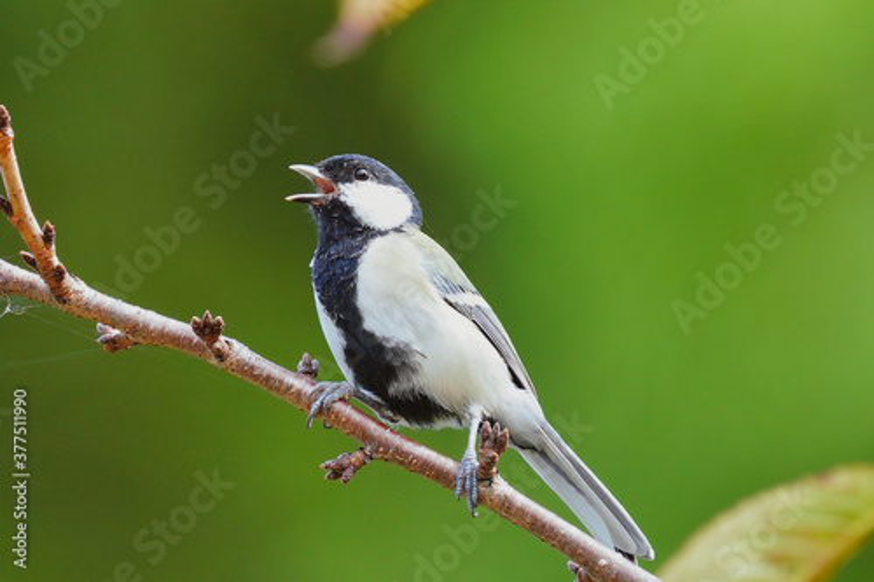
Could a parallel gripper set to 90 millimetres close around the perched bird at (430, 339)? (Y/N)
Y.
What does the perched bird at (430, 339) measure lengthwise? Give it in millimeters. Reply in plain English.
Around 130 millimetres long.
